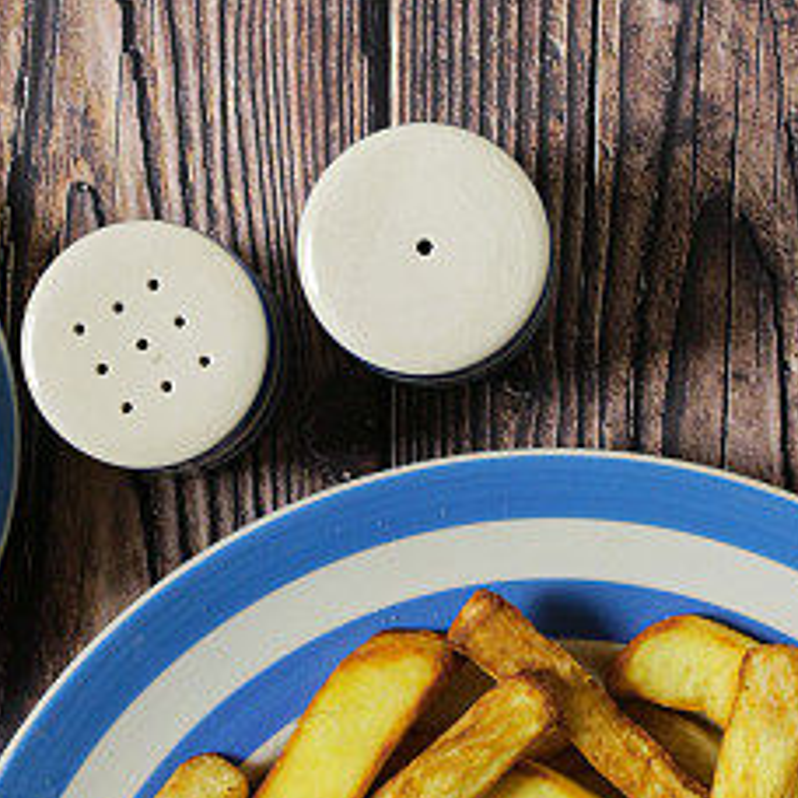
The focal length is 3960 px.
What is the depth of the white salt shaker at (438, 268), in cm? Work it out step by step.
Edge pixels: (422, 122), (422, 382)
Actual span ~ 5.4 cm
Span in pixels = 382 - 122 = 260 px
Distance = focal length * actual span / span in pixels = 3960 * 5.4 / 260 = 82.2 cm
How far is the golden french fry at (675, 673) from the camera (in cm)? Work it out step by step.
Edge pixels: (620, 650), (738, 691)
Actual span ~ 2.6 cm
Span in pixels = sqrt((738 - 620)**2 + (691 - 650)**2) = 125 px
Distance = focal length * actual span / span in pixels = 3960 * 2.6 / 125 = 82.4 cm
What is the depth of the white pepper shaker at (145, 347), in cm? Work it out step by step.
Edge pixels: (19, 345), (272, 345)
Actual span ~ 5.3 cm
Span in pixels = 272 - 19 = 253 px
Distance = focal length * actual span / span in pixels = 3960 * 5.3 / 253 = 83.0 cm
